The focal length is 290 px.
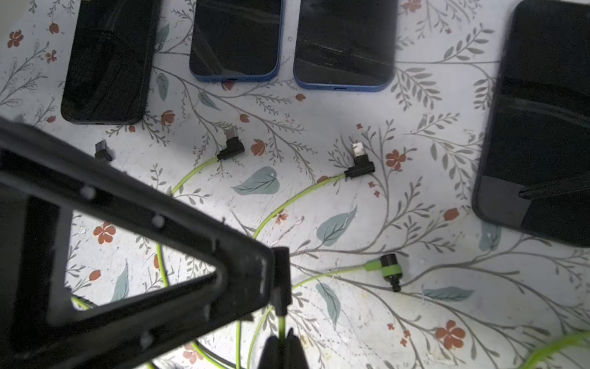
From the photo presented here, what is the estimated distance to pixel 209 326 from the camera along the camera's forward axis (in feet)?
0.237

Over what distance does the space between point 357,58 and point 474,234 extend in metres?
0.135

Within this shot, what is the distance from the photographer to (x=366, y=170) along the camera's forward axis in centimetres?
19.5

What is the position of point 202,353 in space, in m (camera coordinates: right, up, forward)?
(-0.060, -0.102, 0.185)

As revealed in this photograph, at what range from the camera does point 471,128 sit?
7.89 inches

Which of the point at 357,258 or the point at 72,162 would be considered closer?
the point at 72,162

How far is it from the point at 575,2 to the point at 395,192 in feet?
0.583

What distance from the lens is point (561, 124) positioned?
0.188m

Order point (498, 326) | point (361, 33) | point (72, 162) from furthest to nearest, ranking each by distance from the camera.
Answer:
point (361, 33) > point (498, 326) > point (72, 162)

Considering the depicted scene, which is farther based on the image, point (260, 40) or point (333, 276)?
point (260, 40)

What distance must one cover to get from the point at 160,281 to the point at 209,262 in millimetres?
155

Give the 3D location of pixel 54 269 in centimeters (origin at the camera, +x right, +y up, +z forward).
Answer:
(-6.2, -2.0, 7.2)

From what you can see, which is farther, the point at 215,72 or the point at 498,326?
the point at 215,72

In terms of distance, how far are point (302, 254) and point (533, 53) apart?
19.7cm

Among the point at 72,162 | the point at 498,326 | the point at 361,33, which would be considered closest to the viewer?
the point at 72,162

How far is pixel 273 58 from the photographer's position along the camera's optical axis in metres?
0.217

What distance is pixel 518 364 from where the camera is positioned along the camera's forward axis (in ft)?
0.559

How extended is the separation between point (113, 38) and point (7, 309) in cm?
24.0

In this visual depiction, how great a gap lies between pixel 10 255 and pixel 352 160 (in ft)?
0.584

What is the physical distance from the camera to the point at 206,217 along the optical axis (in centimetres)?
7.3

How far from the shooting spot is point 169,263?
0.202 meters

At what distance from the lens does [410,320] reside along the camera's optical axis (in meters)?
0.181

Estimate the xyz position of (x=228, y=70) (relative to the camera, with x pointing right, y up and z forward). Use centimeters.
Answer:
(-5.1, 8.1, 22.0)
